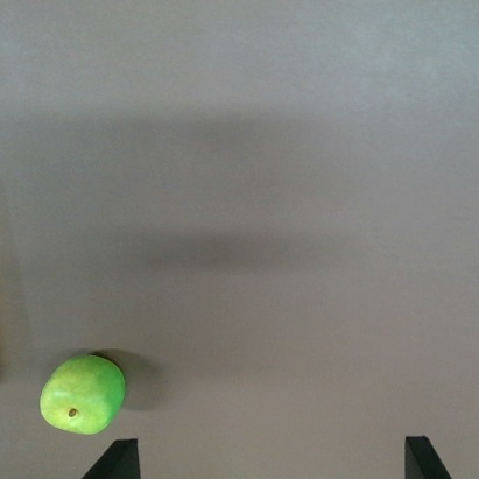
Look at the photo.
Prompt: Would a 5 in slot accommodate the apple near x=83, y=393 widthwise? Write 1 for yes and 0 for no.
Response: 1

